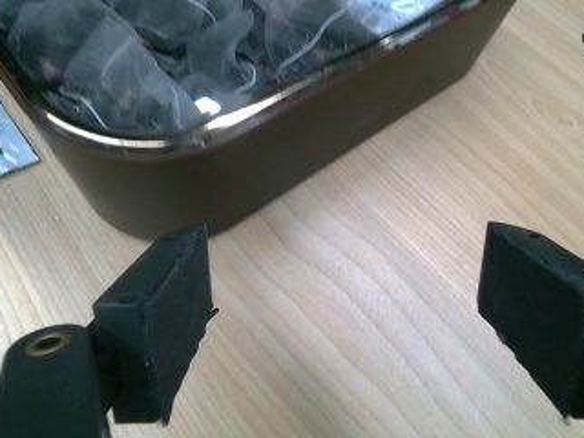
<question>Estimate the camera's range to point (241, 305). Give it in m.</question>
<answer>0.162</answer>
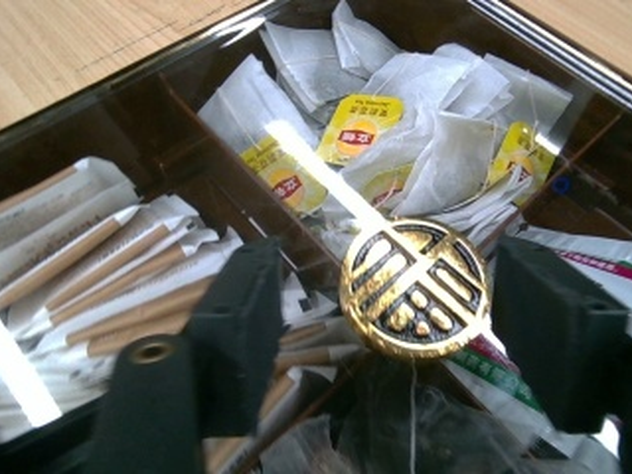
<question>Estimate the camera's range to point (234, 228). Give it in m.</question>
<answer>0.181</answer>
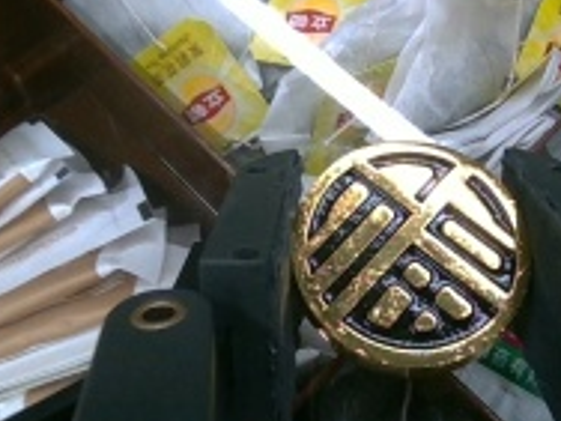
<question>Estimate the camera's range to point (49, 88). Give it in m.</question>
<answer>0.192</answer>
